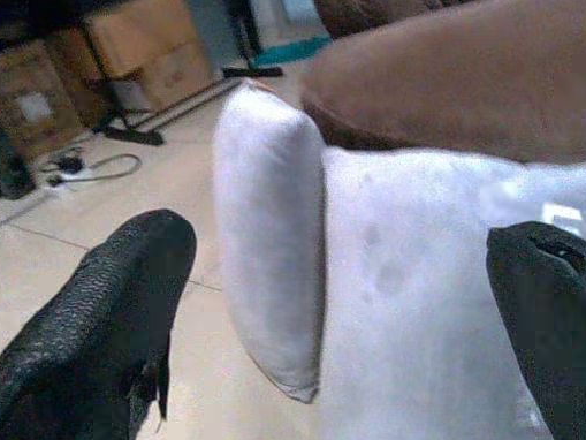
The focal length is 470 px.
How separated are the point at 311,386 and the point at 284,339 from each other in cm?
9.0

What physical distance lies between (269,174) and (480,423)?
1.034 ft

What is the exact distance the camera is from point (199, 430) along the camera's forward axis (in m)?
0.66

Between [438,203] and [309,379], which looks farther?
[309,379]

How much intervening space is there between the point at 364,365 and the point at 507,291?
324mm

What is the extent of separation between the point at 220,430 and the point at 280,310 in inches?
7.54

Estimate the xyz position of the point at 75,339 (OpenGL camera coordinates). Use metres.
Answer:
(-0.028, -0.015, -0.061)

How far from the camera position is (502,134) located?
394 mm

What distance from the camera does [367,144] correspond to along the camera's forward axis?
505 millimetres

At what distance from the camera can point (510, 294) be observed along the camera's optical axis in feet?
0.31

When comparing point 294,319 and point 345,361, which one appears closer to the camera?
point 345,361

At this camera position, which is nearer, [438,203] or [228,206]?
[438,203]

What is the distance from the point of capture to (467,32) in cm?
49.4

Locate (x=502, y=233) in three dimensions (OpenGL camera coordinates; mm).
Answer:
(43, -3, -95)

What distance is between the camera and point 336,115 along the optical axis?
54.0 centimetres

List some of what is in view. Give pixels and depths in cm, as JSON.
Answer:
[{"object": "lettered grey pillow", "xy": [434, 304], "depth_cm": 34.7}]

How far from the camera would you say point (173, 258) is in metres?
0.09

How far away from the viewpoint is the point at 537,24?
1.491ft
